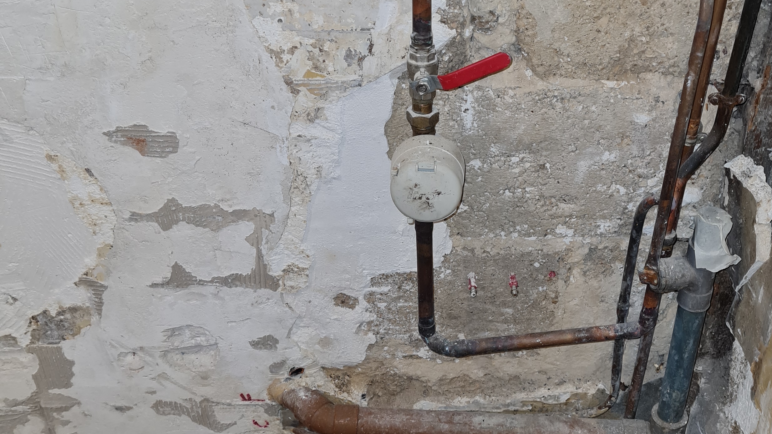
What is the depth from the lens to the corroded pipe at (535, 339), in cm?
140.9
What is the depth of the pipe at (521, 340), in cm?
140.9
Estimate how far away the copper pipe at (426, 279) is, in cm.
133.3
